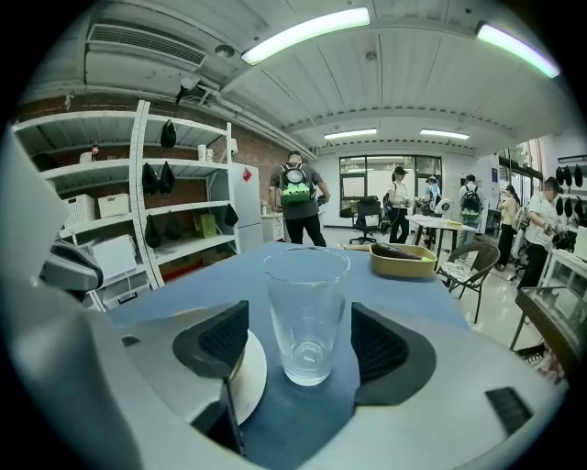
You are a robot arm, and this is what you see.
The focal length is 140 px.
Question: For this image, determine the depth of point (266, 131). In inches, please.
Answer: approximately 93.9 in

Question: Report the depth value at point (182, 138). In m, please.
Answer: approximately 1.160 m

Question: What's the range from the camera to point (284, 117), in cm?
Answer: approximately 251.9 cm

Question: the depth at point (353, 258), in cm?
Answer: approximately 42.3 cm

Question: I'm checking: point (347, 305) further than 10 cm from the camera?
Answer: yep

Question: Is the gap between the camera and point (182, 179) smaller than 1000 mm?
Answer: nope

